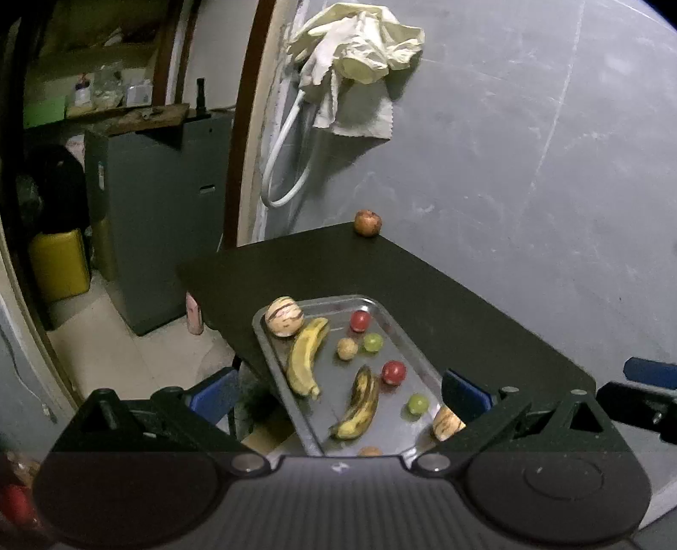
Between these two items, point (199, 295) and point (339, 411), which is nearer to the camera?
point (339, 411)

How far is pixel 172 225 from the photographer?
3.613 feet

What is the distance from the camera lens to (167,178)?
3.237 ft

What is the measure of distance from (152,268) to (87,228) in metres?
0.584

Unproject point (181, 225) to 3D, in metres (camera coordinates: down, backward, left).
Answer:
(-0.204, -1.132, 0.621)

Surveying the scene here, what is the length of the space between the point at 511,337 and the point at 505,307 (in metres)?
0.091

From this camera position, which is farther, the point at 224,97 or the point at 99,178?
the point at 224,97

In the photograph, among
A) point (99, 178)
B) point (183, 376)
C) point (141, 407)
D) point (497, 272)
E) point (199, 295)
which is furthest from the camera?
point (183, 376)

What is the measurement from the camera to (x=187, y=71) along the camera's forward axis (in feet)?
4.336

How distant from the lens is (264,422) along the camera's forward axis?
891mm

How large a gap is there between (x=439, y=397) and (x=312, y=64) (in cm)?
66.1

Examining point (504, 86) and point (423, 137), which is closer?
point (504, 86)

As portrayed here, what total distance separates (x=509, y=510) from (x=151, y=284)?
137.0cm

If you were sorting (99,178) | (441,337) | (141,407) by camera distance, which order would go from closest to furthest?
(141,407) < (441,337) < (99,178)

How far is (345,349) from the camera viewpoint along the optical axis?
393 millimetres

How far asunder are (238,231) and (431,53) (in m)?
0.740

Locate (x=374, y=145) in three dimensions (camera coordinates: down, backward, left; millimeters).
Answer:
(-315, -718, -85)

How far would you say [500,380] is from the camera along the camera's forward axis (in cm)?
43.0

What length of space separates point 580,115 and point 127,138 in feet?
3.873

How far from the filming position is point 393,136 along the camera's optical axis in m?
0.675

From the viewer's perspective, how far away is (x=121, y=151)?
78.4 centimetres

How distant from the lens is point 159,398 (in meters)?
0.084

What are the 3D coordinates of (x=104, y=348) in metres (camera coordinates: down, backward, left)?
(0.305, -1.083, 1.031)
